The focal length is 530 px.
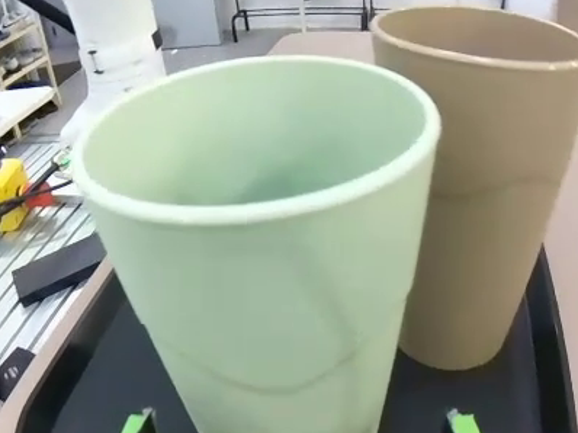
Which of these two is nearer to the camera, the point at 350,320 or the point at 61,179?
the point at 350,320

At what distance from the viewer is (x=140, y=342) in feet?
0.911

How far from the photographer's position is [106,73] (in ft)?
2.107

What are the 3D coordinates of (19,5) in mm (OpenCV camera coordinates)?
(-1864, -1552, 3138)

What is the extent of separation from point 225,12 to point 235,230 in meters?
4.259

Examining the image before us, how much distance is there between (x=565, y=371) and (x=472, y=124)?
0.138 m

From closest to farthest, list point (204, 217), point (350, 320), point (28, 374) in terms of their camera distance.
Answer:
point (204, 217) < point (350, 320) < point (28, 374)

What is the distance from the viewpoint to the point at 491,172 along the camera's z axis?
17.1 cm

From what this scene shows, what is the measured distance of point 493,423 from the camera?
21.6cm

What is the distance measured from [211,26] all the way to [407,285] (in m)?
4.063

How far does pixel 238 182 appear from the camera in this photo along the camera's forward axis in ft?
0.568

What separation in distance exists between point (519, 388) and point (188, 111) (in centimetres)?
20.0

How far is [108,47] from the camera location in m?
0.621

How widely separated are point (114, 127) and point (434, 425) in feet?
0.610

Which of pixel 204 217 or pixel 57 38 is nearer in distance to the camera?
pixel 204 217

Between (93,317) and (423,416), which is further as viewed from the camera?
(93,317)

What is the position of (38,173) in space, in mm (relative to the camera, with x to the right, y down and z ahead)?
(-381, -74, 734)

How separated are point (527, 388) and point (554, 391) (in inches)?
0.63

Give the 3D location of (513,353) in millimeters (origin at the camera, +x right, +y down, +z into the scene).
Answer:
(118, 69, 248)

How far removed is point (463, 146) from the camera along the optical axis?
0.167m

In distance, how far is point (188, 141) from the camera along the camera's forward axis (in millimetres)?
158

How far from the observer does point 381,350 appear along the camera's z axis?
131 millimetres

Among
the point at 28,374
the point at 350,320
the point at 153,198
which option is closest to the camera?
the point at 350,320
